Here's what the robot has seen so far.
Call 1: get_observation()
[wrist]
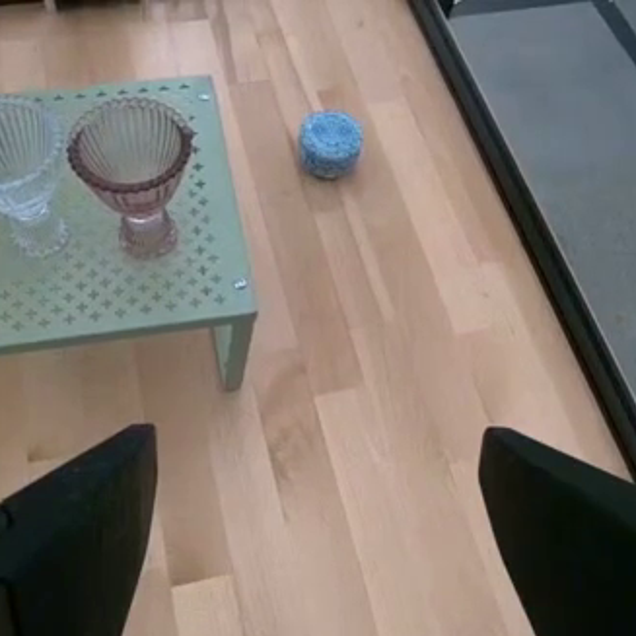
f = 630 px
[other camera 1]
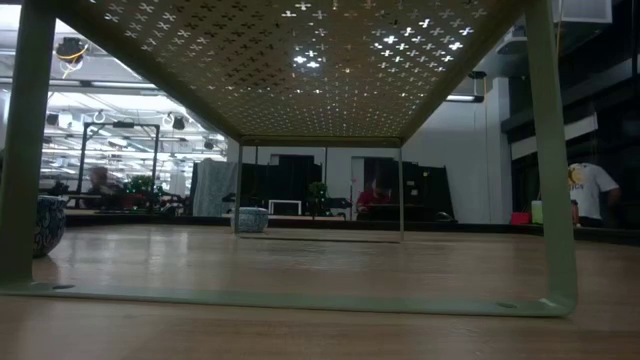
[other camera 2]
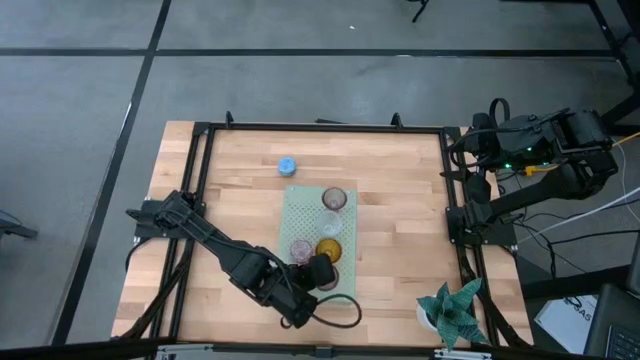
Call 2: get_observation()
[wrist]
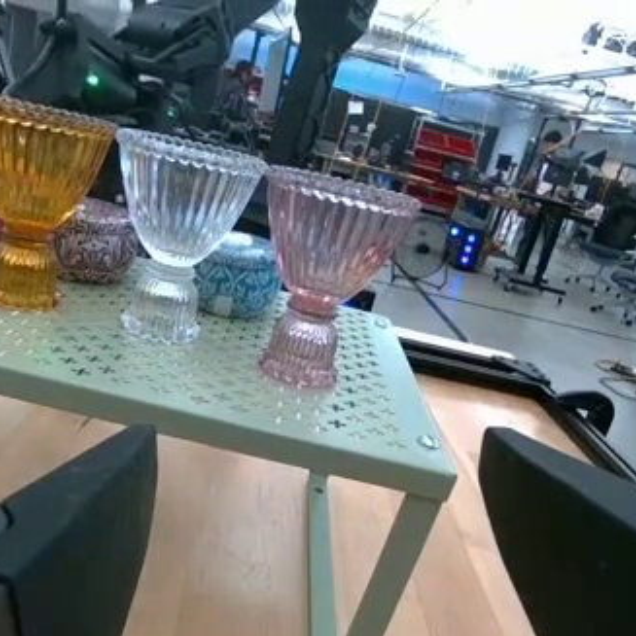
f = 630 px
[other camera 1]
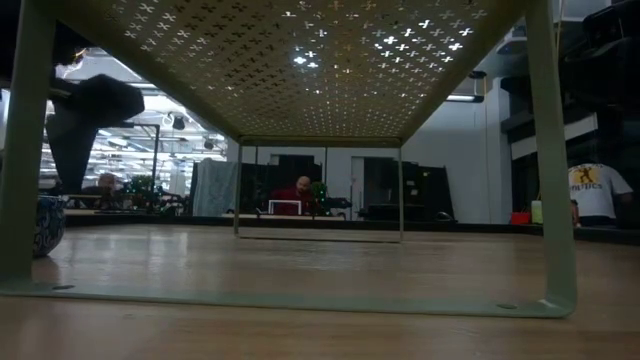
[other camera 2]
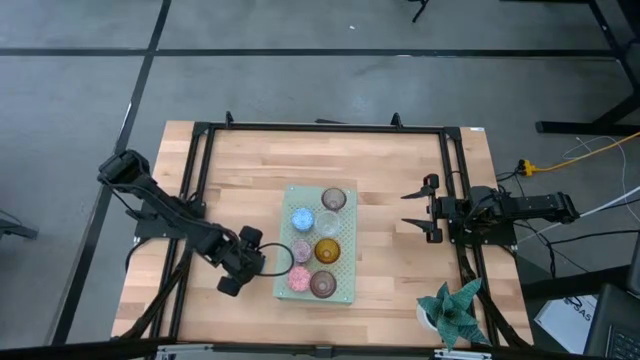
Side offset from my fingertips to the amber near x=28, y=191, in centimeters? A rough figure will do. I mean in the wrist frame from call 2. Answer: Left: 11 centimeters.
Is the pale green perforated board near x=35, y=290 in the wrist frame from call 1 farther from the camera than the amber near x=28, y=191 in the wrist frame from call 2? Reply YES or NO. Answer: YES.
